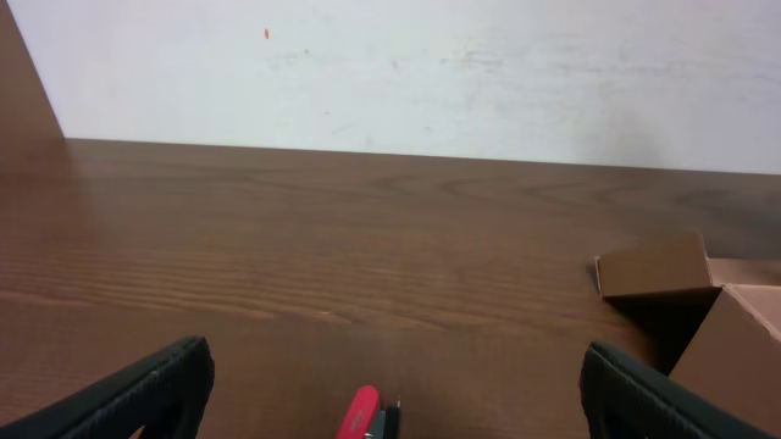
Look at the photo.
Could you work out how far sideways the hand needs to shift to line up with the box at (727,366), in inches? 7.1in to the right
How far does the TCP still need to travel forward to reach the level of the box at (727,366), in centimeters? About 8.4cm
